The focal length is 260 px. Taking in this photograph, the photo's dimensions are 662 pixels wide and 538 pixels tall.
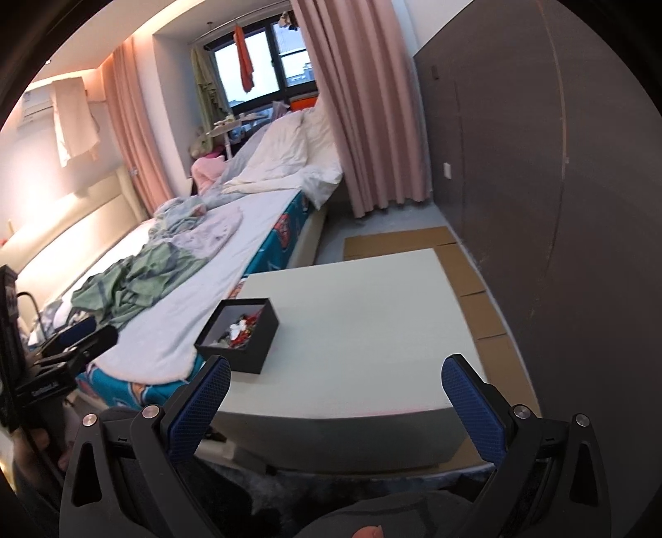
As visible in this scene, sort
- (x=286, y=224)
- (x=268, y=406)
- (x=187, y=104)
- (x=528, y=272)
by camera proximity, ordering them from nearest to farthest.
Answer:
(x=268, y=406) → (x=528, y=272) → (x=286, y=224) → (x=187, y=104)

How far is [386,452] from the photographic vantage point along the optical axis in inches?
14.28

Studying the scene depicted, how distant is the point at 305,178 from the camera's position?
51.43 inches

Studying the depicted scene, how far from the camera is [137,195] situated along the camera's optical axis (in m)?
1.910

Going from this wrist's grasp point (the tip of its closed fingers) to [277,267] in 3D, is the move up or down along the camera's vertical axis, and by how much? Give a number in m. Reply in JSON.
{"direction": "up", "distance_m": 0.091}

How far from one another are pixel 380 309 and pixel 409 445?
23.4 cm

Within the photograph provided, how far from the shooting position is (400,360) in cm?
33.2

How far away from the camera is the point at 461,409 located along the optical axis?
83 millimetres

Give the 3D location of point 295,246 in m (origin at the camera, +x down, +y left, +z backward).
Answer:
(-0.164, 0.170, -1.087)

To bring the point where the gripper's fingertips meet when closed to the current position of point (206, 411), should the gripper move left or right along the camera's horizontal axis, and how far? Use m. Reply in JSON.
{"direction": "left", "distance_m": 0.049}

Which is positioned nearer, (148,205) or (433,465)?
(433,465)

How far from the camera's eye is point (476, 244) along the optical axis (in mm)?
1097

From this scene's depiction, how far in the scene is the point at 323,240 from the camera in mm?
1693

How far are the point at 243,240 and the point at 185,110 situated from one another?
2.116 meters

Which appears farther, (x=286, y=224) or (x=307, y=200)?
(x=307, y=200)

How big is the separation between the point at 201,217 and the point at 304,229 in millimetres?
581

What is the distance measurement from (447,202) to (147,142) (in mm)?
2540

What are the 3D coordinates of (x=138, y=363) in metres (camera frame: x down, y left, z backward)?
(0.172, 0.427, -0.414)

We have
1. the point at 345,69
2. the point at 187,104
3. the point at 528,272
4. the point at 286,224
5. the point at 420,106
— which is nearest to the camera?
the point at 528,272

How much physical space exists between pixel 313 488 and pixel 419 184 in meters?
1.868

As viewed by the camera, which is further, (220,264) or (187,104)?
(187,104)

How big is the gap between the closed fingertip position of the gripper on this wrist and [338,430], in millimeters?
232

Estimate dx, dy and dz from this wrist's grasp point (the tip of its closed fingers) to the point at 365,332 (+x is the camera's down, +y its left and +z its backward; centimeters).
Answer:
(3.7, -4.7, -26.2)

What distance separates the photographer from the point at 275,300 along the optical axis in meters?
0.508

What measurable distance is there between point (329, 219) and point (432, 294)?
5.347 feet

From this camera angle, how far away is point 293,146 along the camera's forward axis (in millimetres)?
1576

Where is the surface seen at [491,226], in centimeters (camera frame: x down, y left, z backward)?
(-24.2, -64.5, -88.8)
